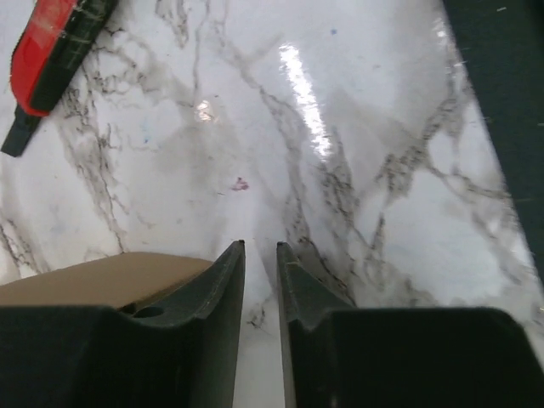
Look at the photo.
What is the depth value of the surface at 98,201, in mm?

207

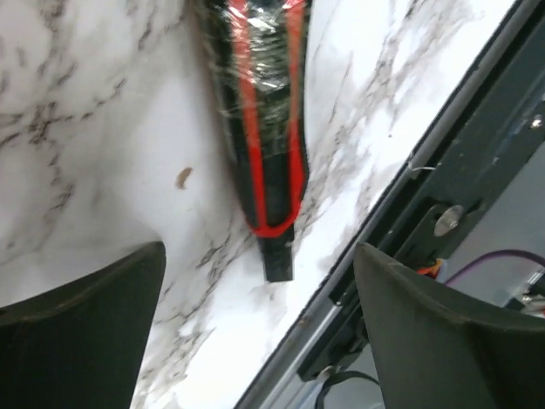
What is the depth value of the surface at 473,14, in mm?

170

